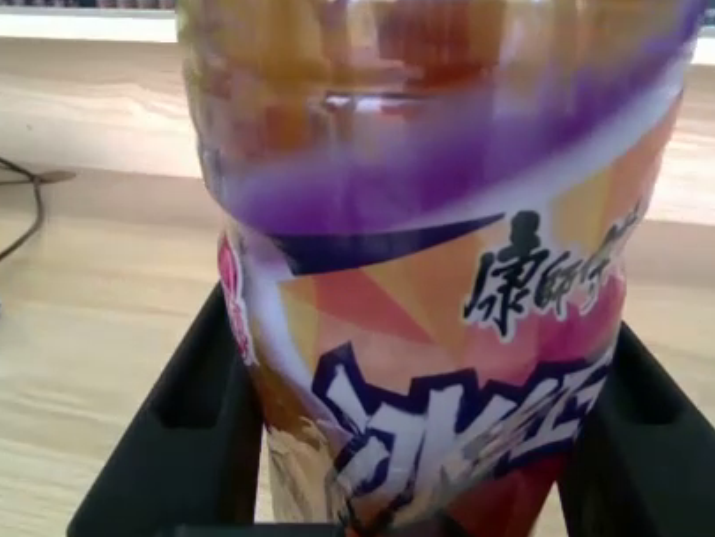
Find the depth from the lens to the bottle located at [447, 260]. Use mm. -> 64 millimetres
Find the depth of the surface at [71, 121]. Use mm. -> 671 millimetres
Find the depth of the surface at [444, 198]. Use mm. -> 60 millimetres
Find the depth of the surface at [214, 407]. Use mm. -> 87 millimetres
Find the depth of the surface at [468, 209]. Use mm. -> 61 millimetres
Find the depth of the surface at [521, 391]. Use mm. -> 74 millimetres
